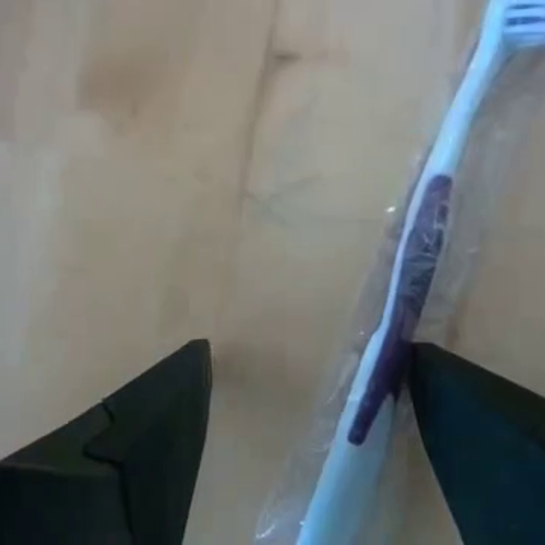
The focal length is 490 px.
Q: Find how much the wrapped toothbrush at pixel 414,273 is above or below the end effector axis, per the wrist camera.
A. down: 2.1 centimeters
B. up: 2.1 centimeters
A: B
Q: In this picture, the wrapped toothbrush at pixel 414,273 is left of the gripper or right?
A. left
B. right
A: B
